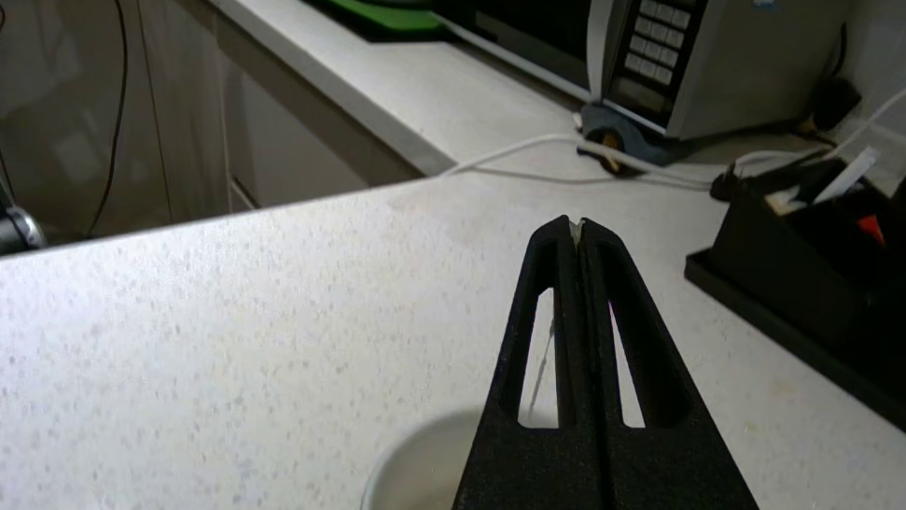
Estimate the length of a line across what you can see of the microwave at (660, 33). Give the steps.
True size ≈ 52.1 cm
Endpoints: (454, 33), (838, 33)
Apparent size = 838 - 454 = 384 px
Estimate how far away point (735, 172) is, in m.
0.659
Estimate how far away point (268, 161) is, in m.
1.089
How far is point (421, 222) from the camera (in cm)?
49.7
